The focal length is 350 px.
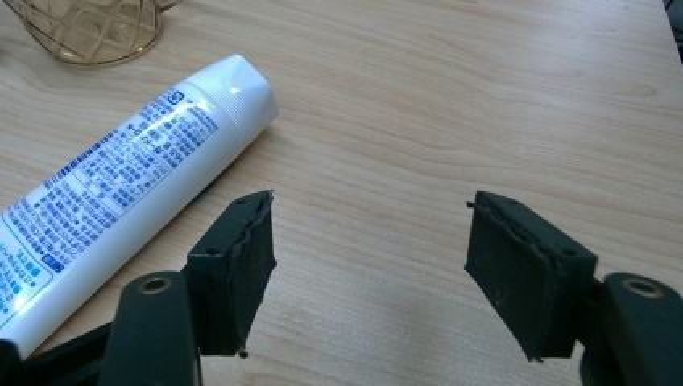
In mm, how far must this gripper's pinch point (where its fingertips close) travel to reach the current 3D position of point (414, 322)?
49

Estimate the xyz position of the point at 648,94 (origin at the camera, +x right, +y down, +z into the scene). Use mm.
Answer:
(184, -59, 208)

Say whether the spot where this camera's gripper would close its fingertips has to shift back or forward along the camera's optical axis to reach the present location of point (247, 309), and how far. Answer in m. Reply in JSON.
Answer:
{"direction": "back", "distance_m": 0.037}

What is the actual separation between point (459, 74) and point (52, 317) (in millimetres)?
224

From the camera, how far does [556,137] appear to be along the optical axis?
0.608ft

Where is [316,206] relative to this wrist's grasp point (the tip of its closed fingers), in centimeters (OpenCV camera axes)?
(-2.0, 0.0, 4.4)

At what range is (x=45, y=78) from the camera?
0.651 feet

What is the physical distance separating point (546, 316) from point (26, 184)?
8.15 inches

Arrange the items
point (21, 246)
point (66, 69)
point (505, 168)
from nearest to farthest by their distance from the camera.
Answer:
point (21, 246) < point (505, 168) < point (66, 69)

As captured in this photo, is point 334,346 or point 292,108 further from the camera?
point 292,108

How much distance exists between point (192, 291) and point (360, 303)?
7.9 centimetres

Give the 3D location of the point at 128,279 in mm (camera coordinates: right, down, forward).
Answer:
(-83, 34, 135)

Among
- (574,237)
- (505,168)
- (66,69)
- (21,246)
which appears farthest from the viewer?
(66,69)

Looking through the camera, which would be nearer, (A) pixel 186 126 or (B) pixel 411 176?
(A) pixel 186 126

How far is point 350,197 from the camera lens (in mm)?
160

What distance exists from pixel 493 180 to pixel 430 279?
6.2 cm

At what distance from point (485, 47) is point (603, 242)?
141mm

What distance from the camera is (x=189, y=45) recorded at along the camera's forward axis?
219mm

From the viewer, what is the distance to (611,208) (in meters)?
0.162

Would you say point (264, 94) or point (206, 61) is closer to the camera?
point (264, 94)

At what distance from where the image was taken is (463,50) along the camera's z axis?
0.739 feet

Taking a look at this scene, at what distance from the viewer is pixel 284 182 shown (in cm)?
16.3

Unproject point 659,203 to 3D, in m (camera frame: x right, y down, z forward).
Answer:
(0.150, 0.005, 0.164)

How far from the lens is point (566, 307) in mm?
68

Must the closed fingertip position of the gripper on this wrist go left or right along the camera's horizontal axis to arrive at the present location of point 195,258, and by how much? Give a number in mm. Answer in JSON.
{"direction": "left", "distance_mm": 36}

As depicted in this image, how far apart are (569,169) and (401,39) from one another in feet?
0.423

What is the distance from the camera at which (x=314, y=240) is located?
14.7 centimetres
